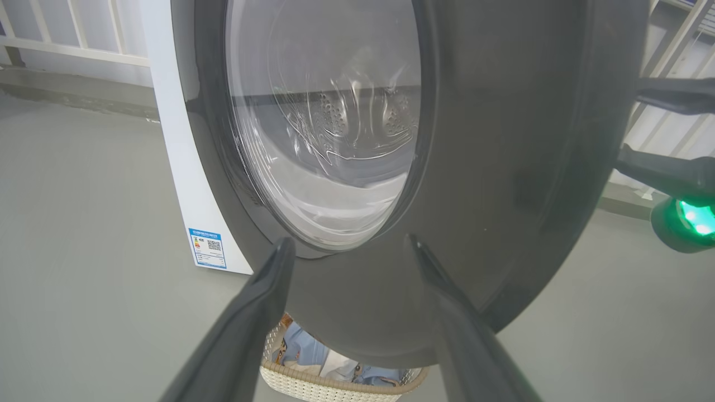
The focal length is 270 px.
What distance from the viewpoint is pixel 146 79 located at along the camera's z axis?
49.21 inches

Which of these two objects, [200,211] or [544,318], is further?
[544,318]

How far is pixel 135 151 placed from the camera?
3.291 feet

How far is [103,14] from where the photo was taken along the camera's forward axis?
3.419 feet

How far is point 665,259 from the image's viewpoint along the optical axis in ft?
3.30

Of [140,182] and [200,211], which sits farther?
[140,182]

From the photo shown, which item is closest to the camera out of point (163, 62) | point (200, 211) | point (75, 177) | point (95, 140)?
point (163, 62)

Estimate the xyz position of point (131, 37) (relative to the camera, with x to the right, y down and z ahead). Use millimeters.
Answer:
(-943, -662, 1094)

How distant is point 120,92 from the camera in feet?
4.02

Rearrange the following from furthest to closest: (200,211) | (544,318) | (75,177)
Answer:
(75,177)
(544,318)
(200,211)

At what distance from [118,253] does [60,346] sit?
0.22 meters

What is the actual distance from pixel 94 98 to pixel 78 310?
1108 millimetres

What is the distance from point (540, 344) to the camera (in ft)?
2.02

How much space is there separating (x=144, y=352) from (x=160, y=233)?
31.9 centimetres

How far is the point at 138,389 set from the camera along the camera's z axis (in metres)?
0.42

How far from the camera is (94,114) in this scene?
120.1 centimetres

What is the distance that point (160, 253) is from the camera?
0.64 metres

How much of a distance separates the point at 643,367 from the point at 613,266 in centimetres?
41.1

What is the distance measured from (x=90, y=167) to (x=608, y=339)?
62.07 inches

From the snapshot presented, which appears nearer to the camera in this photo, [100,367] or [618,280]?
[100,367]

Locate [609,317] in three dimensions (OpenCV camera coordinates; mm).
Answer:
(678, 327, 716)

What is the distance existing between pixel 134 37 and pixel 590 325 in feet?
6.12

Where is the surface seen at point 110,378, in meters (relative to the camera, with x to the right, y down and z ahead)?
(-0.399, 0.293, 0.420)
